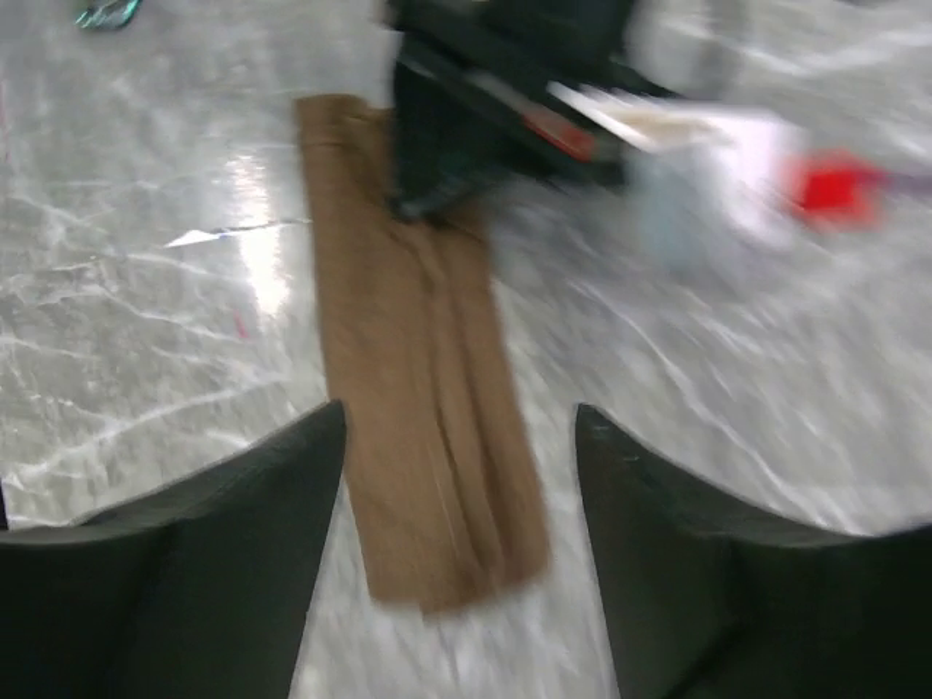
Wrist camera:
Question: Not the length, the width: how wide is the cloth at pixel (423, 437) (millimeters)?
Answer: Measured across, the cloth at pixel (423, 437) comes to 87 millimeters.

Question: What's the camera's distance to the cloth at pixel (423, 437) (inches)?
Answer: Along the camera's viewing axis, the cloth at pixel (423, 437) is 11 inches out.

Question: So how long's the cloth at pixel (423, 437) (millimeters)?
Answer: The longest measurement of the cloth at pixel (423, 437) is around 249 millimeters.

